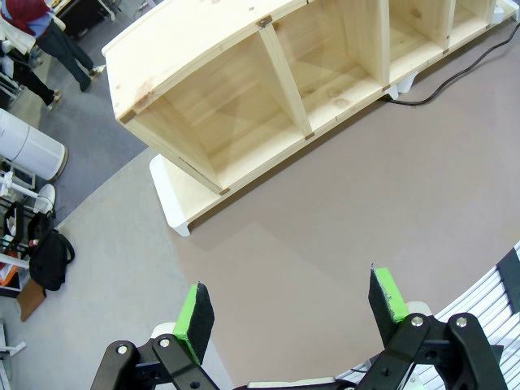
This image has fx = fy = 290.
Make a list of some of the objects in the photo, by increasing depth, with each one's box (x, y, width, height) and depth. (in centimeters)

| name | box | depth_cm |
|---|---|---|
| wooden shelf | [449, 1, 40, 45] | 48.3 |
| wooden shelf | [390, 14, 53, 70] | 51.2 |
| wooden shelf | [275, 0, 109, 131] | 57.4 |
| wooden shelf | [147, 37, 158, 152] | 59.1 |
| black backpack | [29, 229, 46, 62] | 180.0 |
| white trash bin | [0, 109, 67, 71] | 182.5 |
| brown cardboard piece | [16, 279, 30, 43] | 191.4 |

